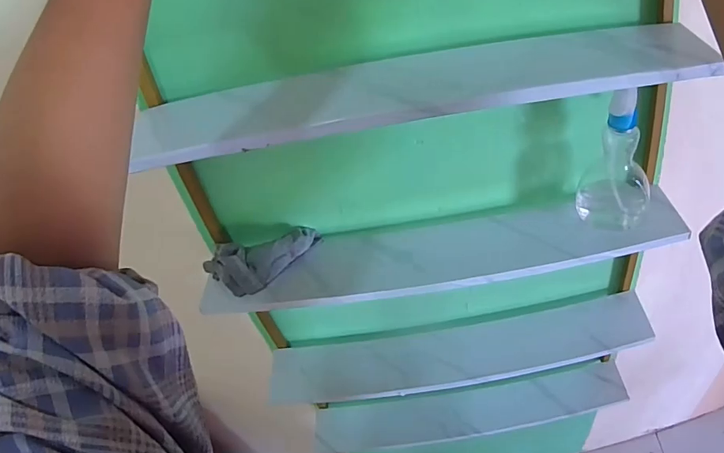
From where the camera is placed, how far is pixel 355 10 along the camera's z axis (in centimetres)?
45.5

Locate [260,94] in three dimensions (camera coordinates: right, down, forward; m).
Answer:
(-0.105, -0.131, 0.473)

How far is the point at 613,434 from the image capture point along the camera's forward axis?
47.89 inches

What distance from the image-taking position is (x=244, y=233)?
66.2 cm

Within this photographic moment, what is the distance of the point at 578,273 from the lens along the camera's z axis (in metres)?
0.742

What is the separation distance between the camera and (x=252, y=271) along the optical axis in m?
0.582

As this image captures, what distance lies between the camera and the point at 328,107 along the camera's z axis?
0.432 meters

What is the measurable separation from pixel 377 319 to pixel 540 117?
423mm

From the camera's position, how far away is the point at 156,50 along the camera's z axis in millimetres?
497

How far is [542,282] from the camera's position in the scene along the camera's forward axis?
754mm

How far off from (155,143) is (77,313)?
0.964ft

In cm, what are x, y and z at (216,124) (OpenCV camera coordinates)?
(-14.2, -9.5, 44.9)

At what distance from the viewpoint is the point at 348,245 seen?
2.077 feet

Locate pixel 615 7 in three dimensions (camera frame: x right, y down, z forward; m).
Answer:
(0.276, -0.235, 0.440)

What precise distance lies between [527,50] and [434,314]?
469 mm
